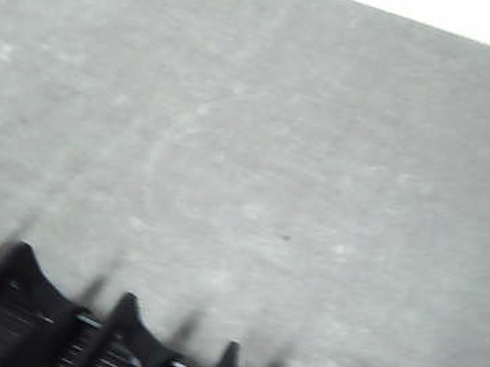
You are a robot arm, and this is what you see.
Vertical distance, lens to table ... 34.5 centimeters
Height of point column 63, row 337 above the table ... 1.5 centimeters
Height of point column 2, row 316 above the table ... 3.1 centimeters
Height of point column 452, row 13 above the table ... 1.8 centimeters
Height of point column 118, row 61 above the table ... 0.0 centimeters
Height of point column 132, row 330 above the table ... 4.6 centimeters
